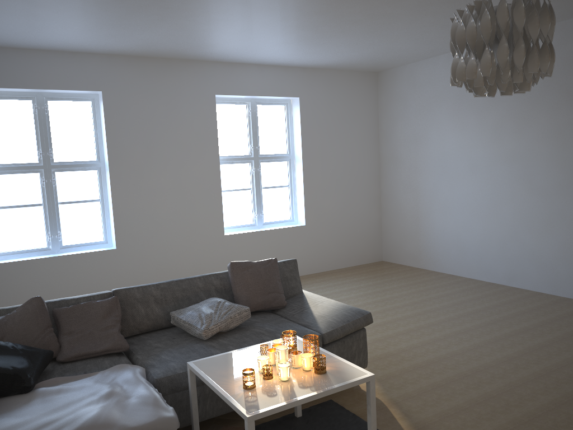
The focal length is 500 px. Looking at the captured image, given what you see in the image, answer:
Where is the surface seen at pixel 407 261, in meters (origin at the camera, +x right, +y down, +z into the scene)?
(1.73, 0.56, 7.12)

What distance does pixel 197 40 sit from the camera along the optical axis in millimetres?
4913

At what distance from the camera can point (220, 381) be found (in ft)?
7.76

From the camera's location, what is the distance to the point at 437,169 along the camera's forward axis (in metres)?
6.47

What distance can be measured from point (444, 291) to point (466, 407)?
8.94ft

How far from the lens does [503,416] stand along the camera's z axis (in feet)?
9.45

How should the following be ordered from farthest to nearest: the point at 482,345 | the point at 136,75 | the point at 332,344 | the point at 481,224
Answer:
the point at 481,224 → the point at 136,75 → the point at 482,345 → the point at 332,344

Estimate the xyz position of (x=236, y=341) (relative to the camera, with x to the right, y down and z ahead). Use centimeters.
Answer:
(-31, 73, 307)

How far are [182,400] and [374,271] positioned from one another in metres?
4.52

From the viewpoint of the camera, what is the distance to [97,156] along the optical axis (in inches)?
219

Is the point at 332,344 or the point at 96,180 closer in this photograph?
the point at 332,344

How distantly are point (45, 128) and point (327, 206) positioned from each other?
11.9 ft

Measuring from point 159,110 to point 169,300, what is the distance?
291 centimetres

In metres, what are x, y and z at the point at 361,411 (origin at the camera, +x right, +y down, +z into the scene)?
(0.45, 1.15, 3.02)

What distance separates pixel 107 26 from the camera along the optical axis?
169 inches

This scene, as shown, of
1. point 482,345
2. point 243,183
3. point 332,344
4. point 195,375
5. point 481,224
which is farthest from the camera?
point 243,183

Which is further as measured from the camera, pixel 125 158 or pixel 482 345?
pixel 125 158

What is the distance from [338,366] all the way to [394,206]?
502 cm

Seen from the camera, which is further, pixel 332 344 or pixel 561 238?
pixel 561 238

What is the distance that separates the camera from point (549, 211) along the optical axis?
17.1ft

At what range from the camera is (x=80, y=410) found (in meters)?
2.25

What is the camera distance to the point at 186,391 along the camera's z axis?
274 centimetres

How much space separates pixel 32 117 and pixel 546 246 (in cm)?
562
